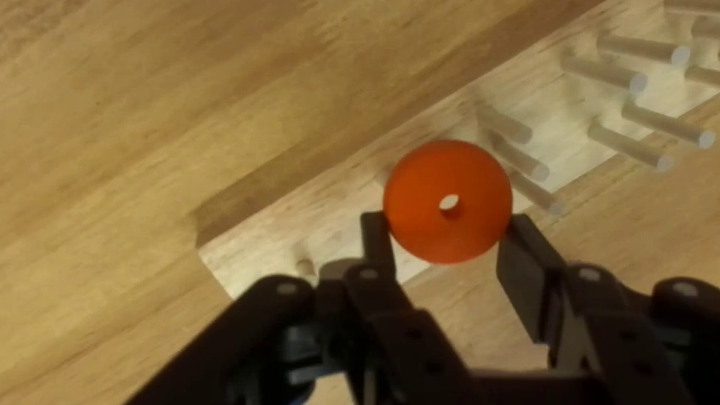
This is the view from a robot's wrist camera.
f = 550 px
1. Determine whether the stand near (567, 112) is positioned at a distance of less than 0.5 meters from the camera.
Yes.
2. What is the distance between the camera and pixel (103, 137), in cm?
17.3 centimeters.
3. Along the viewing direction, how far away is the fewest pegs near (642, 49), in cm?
16.4 centimeters.
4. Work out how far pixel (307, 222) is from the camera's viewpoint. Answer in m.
0.187 meters.
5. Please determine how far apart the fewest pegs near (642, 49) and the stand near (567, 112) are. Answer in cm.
3.3 centimeters.
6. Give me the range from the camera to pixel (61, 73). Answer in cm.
16.4 centimeters.
